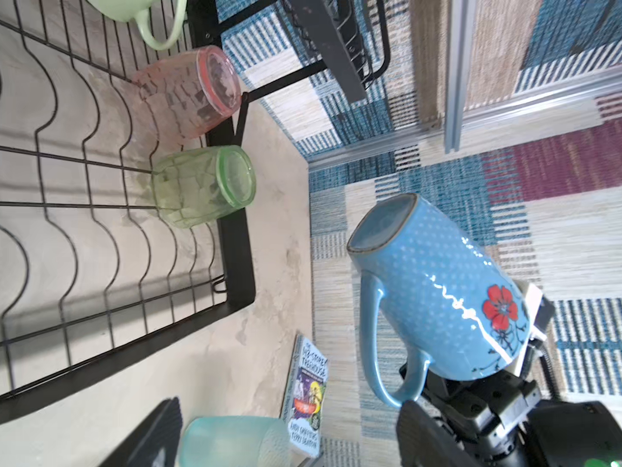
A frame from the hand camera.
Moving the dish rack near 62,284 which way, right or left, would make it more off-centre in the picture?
Left.
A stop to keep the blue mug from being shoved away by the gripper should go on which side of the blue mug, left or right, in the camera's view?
Right.
